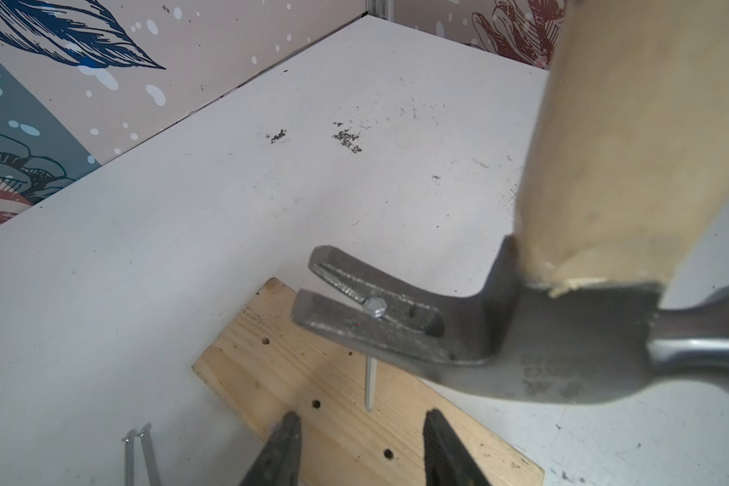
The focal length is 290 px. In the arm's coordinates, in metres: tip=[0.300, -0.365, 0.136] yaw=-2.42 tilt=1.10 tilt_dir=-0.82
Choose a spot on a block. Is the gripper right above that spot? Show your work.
Block: pixel (352, 462)
Going straight down, the gripper lands at: (370, 448)
Error right in the image ≈ -0.010 m
Error up in the image ≈ -0.007 m
Image right, in the arm's axes = (cos(yaw), sin(yaw)) = (cos(-2.42), sin(-2.42)) = (-0.751, -0.661)
Image up, in the arm's axes = (-sin(yaw), cos(yaw)) = (0.661, -0.751)
Move = error right × image right + error up × image up = -0.010 × (-0.751, -0.661) + (-0.007) × (0.661, -0.751) = (0.003, 0.012) m
New position = tip + move = (0.300, -0.365) + (0.003, 0.012) = (0.303, -0.353) m
Distance to move = √(0.003² + 0.012²) = 0.012 m
Lined up (within 0.02 m)? 0.012 < 0.02, so yes
